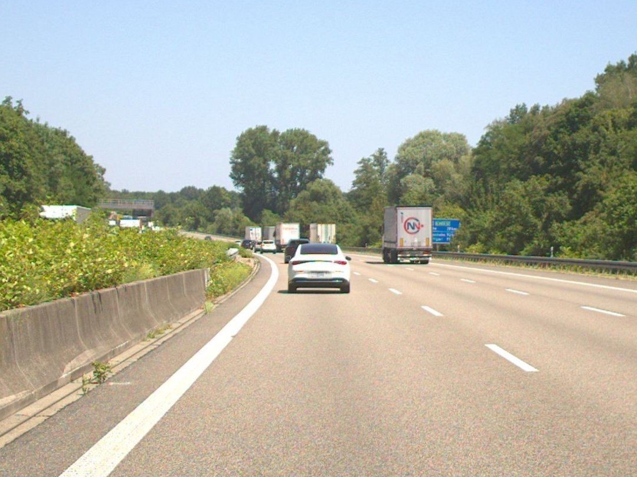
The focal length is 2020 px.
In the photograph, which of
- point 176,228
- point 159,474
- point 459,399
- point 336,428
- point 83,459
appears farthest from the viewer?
point 176,228

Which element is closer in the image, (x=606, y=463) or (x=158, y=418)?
(x=606, y=463)

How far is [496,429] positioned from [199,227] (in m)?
32.9

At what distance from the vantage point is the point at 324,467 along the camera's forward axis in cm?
1374

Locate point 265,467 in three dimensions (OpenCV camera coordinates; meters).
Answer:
(-0.36, 1.55, 13.78)

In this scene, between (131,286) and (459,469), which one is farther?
(131,286)

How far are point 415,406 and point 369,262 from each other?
3841cm

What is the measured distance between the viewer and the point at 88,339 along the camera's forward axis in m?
23.1

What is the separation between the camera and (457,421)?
17262 millimetres

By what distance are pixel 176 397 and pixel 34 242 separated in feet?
13.3

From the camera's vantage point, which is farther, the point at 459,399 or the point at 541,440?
the point at 459,399

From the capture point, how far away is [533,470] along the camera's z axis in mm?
13530

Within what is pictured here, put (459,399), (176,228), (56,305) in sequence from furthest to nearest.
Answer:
(176,228) > (56,305) > (459,399)

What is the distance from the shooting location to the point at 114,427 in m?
16.5

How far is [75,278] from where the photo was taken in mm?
22531

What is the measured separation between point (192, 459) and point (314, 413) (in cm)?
384

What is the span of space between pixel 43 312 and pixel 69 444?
485 centimetres

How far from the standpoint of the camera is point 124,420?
56.4ft

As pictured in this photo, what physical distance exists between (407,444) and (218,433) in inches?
64.1

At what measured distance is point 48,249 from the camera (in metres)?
22.6

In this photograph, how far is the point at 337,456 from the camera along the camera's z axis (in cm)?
1440

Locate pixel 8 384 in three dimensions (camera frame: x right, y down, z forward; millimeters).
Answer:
(-2670, 1247, 17468)

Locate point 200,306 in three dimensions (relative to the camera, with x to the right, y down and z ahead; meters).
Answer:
(-2.36, 1.34, 40.35)
